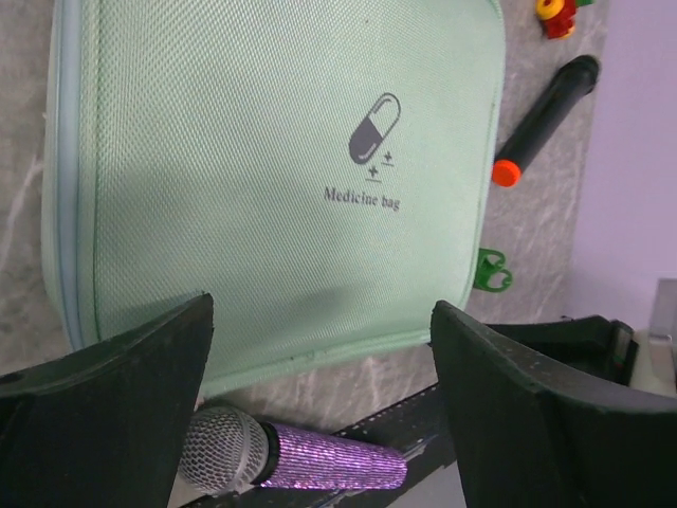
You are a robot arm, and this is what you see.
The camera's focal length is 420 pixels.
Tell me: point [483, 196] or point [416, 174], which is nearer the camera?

The closer one is point [416, 174].

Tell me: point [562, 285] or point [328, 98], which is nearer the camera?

The closer one is point [328, 98].

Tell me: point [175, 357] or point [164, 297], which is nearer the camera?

The closer one is point [175, 357].

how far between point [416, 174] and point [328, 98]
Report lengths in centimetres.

Somewhere around 7.0 centimeters.

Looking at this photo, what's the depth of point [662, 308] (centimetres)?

That's 20.2 centimeters.

